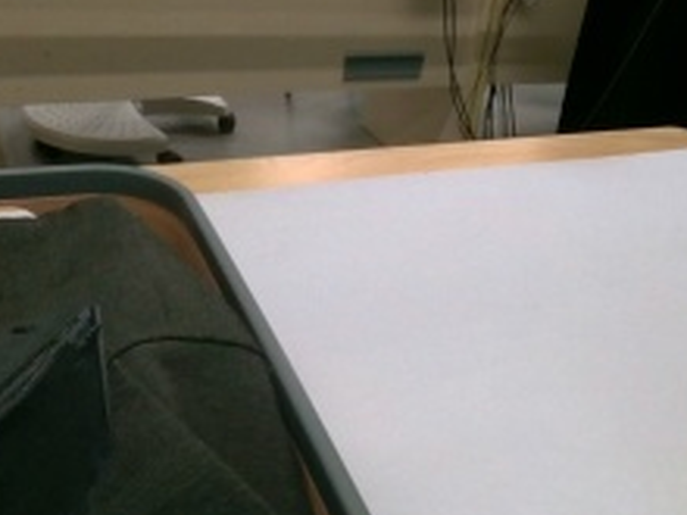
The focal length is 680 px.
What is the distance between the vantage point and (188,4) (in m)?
1.387

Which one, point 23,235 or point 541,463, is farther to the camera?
point 541,463

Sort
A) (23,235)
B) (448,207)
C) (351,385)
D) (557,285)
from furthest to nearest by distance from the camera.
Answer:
(448,207)
(557,285)
(351,385)
(23,235)

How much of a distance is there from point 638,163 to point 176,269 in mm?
493

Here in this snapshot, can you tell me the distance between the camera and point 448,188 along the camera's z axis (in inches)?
19.84

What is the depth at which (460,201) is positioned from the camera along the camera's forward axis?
19.24 inches

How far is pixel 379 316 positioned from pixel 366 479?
0.110 metres

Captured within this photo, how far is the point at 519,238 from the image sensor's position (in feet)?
1.469

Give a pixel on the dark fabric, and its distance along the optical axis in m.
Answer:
(148, 507), 0.107 m

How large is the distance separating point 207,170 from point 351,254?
0.181m

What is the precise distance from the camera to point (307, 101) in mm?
2531

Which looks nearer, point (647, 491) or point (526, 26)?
point (647, 491)

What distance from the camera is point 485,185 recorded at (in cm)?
51.4

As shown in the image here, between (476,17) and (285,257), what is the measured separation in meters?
1.418

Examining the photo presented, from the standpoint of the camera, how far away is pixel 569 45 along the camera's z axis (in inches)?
70.78

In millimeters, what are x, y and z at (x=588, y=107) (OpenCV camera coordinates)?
(563, -343, 1571)

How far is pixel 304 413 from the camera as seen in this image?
0.538 ft

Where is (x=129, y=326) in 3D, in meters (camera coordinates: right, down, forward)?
(-0.054, 0.018, 0.171)
